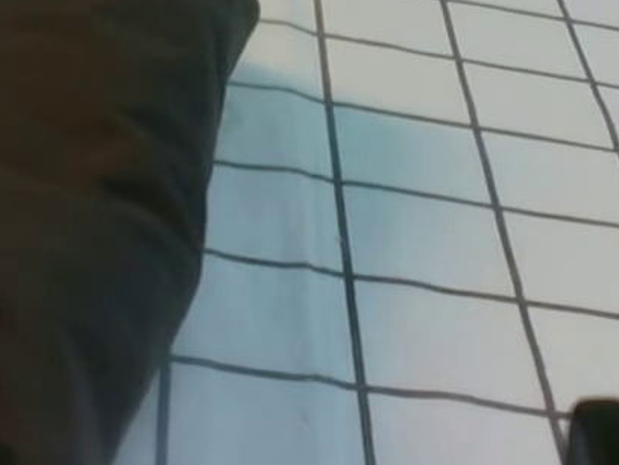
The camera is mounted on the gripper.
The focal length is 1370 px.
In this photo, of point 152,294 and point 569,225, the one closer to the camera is point 152,294.
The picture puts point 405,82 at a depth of forty-four centimetres.
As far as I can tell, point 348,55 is forty-five centimetres from the camera.
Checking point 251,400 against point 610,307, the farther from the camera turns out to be point 610,307.
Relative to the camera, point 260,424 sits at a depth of thirty-two centimetres.
